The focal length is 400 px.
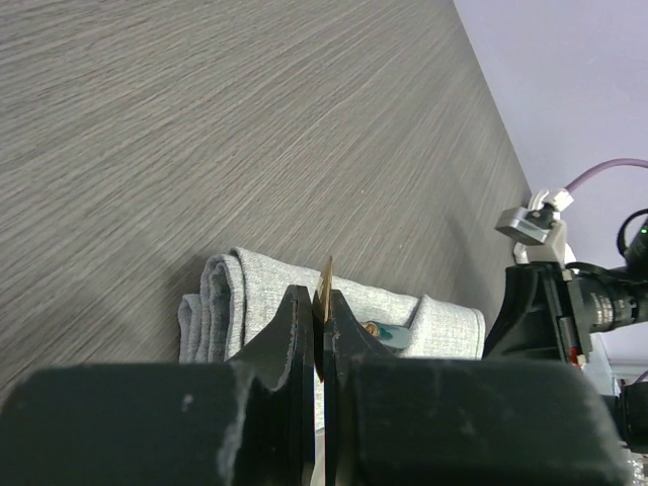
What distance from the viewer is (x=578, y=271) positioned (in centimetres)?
37.7

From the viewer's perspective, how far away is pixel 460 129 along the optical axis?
50.8cm

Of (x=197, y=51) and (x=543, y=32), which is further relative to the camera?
(x=543, y=32)

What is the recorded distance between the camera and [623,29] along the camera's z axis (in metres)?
0.542

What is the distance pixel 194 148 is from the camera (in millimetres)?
221

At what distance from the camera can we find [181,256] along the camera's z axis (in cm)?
20.4

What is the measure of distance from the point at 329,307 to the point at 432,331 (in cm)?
18.5

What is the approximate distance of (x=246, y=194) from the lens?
24.1cm

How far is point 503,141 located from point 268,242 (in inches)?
20.97

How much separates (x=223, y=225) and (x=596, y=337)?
3.019 feet

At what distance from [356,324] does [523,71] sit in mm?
673

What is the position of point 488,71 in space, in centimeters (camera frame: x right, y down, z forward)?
(26.3, -27.9, 63.3)

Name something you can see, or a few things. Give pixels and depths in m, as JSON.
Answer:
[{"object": "case", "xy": [243, 294], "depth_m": 0.189}]

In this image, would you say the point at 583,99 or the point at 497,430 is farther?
the point at 583,99

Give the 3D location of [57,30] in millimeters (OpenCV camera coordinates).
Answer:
(-123, -98, 180)

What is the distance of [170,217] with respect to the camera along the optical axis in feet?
0.666

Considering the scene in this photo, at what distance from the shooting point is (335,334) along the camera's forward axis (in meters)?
0.095

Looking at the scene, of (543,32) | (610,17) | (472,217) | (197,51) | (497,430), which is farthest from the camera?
(543,32)
